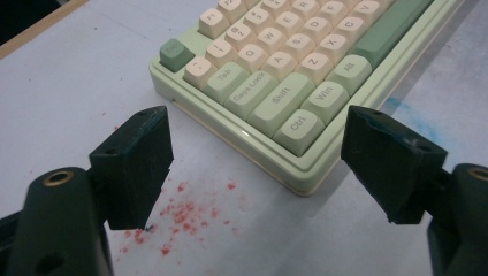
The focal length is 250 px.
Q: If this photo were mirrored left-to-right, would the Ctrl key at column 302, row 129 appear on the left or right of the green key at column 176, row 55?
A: Left.
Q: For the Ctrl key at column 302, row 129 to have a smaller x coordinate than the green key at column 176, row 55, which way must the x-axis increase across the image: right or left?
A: Left.
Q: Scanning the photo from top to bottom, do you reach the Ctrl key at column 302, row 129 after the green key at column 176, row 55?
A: Yes.
